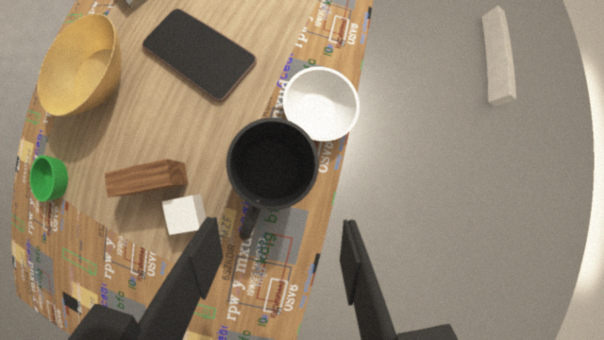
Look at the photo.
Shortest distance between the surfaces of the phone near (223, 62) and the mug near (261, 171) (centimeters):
6.2
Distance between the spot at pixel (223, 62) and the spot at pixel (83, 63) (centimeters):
22.0
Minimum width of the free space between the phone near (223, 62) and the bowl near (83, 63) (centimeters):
3.1
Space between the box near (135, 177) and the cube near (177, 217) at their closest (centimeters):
1.3
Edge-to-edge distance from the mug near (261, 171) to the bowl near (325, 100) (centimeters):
1.3
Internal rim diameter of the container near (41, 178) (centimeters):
5.4
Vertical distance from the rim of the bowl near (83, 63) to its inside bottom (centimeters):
5.7
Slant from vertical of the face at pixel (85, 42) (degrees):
26
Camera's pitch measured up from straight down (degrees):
9
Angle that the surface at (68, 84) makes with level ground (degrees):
61
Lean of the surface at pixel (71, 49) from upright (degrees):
23
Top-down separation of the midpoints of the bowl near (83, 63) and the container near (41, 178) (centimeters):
15.3
